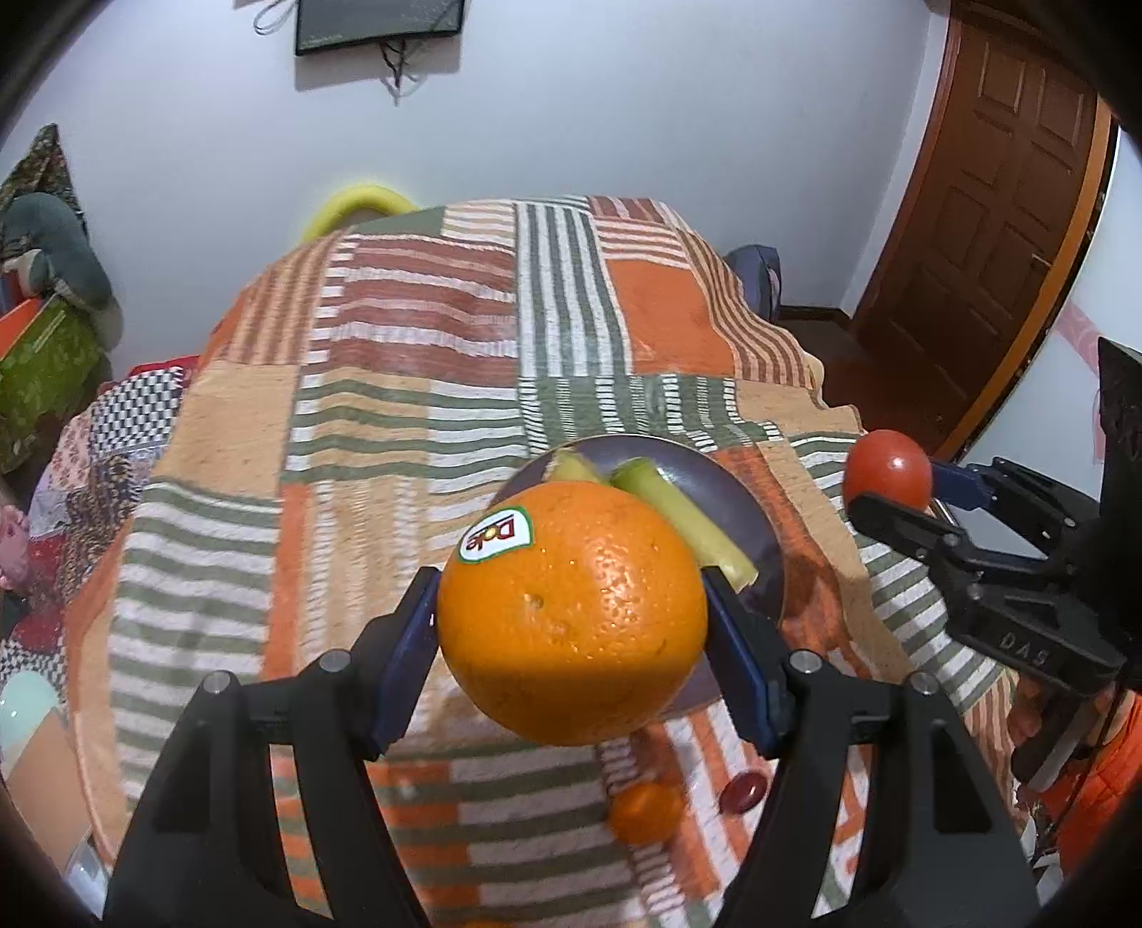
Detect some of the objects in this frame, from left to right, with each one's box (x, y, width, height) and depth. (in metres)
1. yellow foam tube: [301, 183, 116, 60], 0.917 m
2. dark gray plate: [492, 434, 292, 282], 0.291 m
3. small orange fruit: [607, 782, 77, 64], 0.149 m

